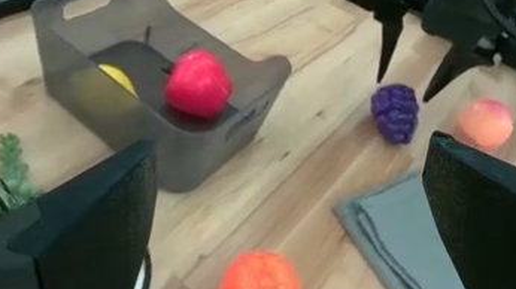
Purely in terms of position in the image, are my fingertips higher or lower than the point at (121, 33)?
Lower.
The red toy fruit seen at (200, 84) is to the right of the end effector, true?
No.
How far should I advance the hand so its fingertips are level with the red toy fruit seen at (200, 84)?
0.297 meters.
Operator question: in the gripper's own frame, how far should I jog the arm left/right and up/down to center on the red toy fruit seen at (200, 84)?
Left: 0.049 meters, down: 0.096 meters.
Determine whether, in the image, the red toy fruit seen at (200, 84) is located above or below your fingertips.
Above.
